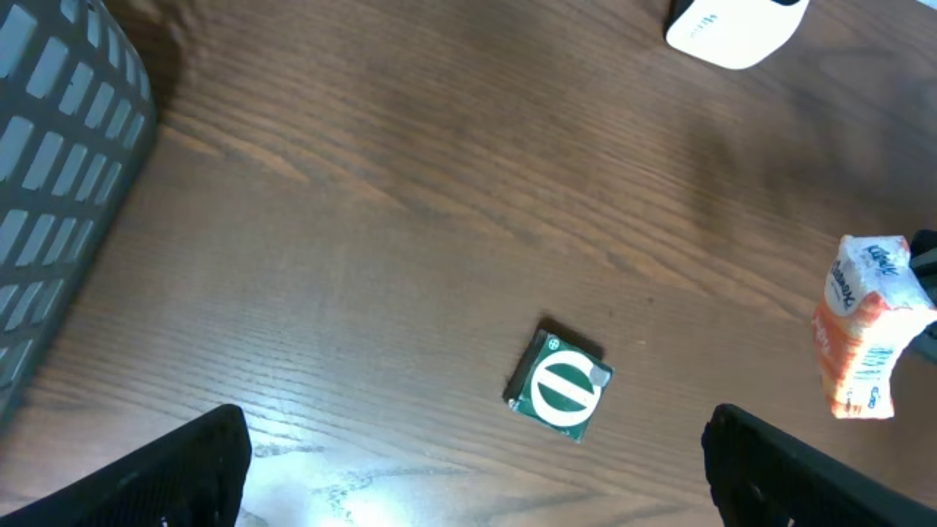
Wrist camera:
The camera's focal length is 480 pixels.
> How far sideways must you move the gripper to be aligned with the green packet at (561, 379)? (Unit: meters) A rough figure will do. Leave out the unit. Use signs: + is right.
0.07
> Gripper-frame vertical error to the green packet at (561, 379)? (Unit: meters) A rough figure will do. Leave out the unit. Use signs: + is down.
0.16
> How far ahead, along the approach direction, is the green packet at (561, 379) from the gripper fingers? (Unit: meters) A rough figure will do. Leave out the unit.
0.21
